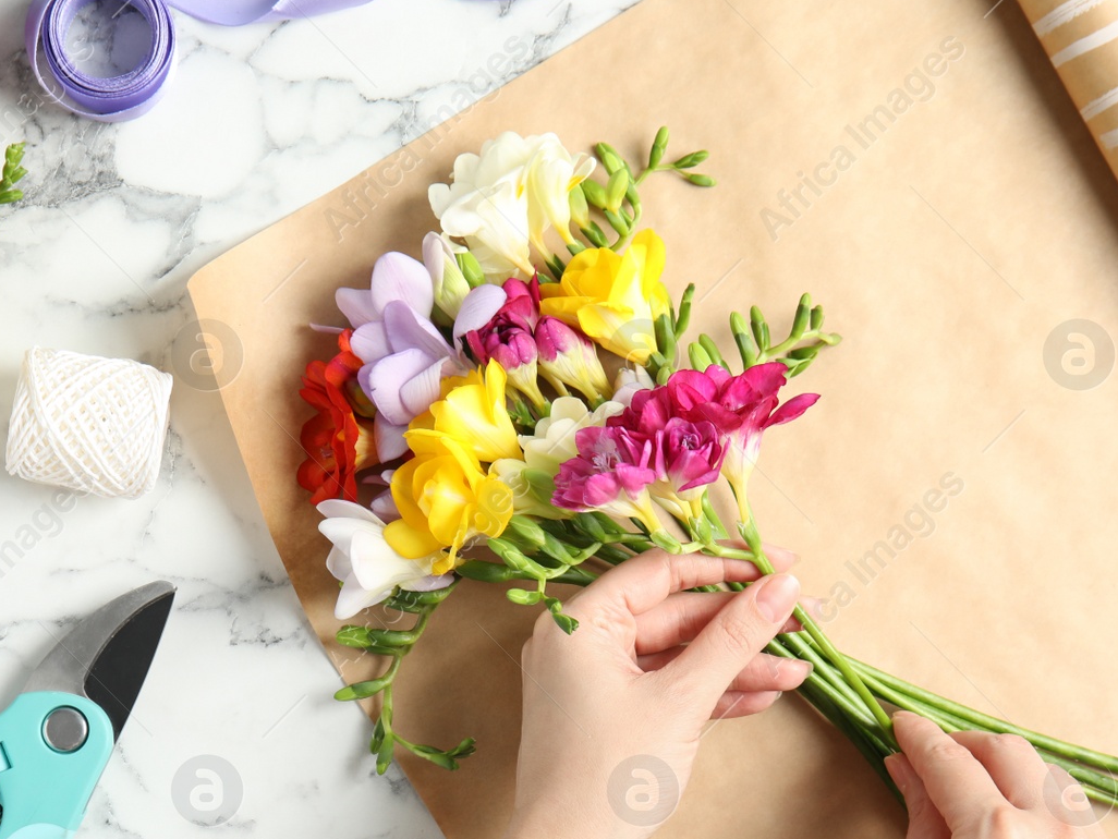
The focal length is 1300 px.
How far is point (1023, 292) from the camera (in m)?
0.499
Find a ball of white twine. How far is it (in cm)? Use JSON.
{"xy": [88, 423], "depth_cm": 45.9}
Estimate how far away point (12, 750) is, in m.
0.486
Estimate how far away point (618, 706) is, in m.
0.452
